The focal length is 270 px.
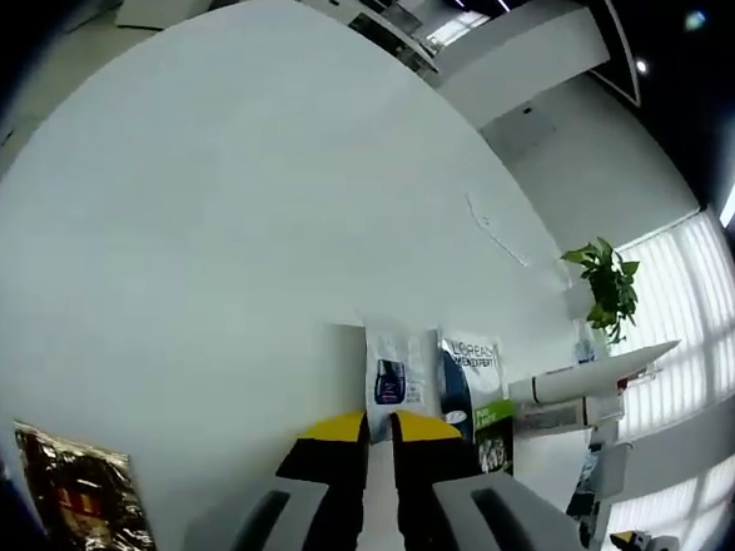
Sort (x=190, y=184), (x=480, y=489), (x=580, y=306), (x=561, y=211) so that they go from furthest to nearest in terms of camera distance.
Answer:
1. (x=561, y=211)
2. (x=580, y=306)
3. (x=190, y=184)
4. (x=480, y=489)

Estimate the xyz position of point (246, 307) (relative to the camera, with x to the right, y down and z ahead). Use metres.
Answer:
(-0.051, 0.013, 0.103)

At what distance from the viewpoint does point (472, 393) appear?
0.174 metres

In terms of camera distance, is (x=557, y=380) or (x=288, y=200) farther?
(x=557, y=380)

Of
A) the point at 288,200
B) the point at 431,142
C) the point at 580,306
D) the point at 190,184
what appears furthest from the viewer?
the point at 580,306

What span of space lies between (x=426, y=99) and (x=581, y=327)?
106.7cm

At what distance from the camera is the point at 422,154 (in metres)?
0.299

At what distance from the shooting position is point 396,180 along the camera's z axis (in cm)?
22.6

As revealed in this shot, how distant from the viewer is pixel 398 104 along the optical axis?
13.38 inches

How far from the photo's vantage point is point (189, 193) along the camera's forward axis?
101 mm

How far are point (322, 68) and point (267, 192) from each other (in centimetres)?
23.0

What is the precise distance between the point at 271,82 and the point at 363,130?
0.102 metres

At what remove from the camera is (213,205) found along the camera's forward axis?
10.8cm

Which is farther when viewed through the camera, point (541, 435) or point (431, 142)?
point (431, 142)

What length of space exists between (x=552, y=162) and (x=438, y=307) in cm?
295.2

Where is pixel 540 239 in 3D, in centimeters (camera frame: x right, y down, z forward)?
(62.0, -13.8, 80.3)

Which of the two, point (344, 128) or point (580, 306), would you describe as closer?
point (344, 128)

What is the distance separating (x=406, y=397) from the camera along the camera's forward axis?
0.435 ft

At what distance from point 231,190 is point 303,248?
1.96 inches

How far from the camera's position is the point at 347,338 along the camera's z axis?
13.1 centimetres

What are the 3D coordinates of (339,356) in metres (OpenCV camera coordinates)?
(-0.014, 0.039, 0.124)

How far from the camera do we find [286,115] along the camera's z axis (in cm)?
16.6

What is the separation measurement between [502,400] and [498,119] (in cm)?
354.9
